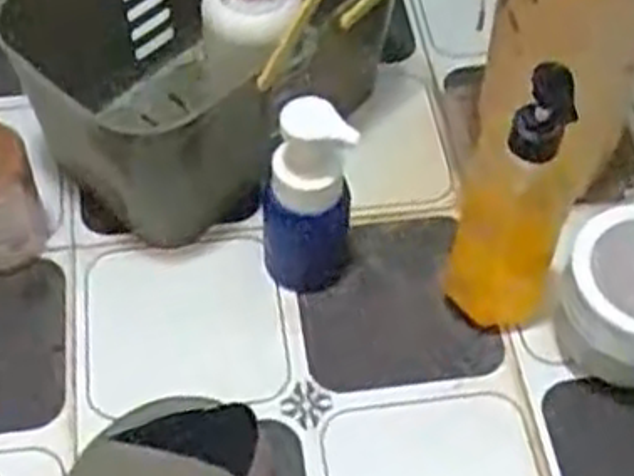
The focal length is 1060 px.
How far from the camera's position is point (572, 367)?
2.389ft

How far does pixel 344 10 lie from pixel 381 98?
16.8 cm

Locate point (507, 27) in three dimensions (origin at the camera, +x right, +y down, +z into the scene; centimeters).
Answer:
(12.4, -13.7, 68.7)

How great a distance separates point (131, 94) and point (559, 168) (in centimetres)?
37.6

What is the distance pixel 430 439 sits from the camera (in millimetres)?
707

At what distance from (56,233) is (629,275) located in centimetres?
40.1

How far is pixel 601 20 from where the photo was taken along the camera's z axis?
649 mm

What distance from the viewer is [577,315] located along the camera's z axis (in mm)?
674

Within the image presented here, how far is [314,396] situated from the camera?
0.704 m

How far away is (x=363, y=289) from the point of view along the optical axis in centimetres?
75.4

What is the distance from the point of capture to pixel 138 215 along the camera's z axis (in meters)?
0.823

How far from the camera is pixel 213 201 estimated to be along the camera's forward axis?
0.833 metres

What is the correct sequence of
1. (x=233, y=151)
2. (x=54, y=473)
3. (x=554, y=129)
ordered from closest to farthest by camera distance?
(x=554, y=129) → (x=54, y=473) → (x=233, y=151)

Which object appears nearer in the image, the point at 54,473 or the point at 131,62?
the point at 54,473

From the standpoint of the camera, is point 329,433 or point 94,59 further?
point 94,59

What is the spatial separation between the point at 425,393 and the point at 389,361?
0.133ft

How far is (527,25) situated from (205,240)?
0.277 m

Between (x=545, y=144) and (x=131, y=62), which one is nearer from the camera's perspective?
(x=545, y=144)

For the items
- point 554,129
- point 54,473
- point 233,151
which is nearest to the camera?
point 554,129

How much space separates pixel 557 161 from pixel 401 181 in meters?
0.238

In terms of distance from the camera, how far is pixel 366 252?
0.772 m

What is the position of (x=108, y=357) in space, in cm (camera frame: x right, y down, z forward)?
(-14.2, 8.1, 72.2)

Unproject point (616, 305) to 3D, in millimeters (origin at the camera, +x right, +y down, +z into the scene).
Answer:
(185, 42, 659)
